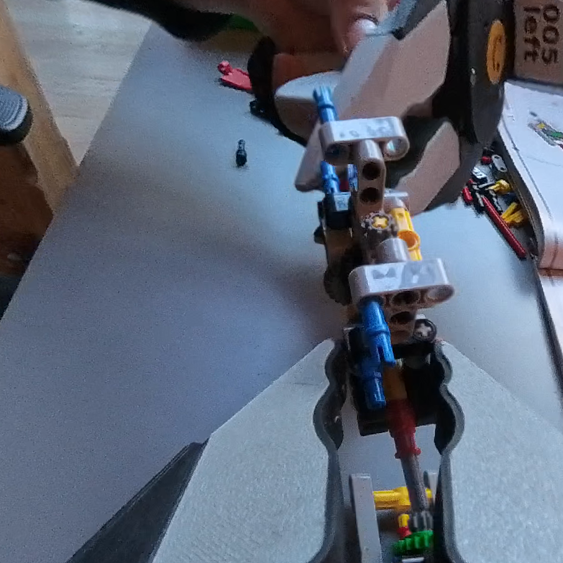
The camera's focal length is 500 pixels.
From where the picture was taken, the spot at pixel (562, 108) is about 454 mm away.
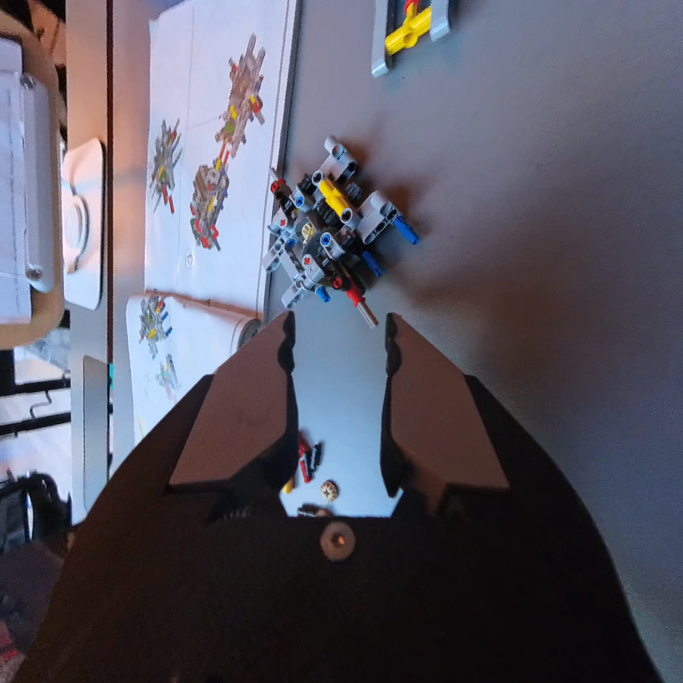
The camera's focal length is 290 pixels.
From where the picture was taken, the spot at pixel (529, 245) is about 126 mm away.
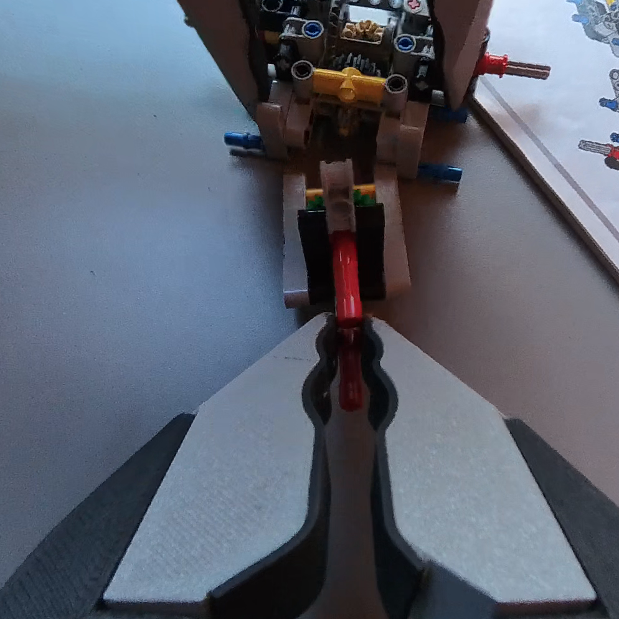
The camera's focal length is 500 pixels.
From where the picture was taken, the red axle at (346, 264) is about 144 mm away.
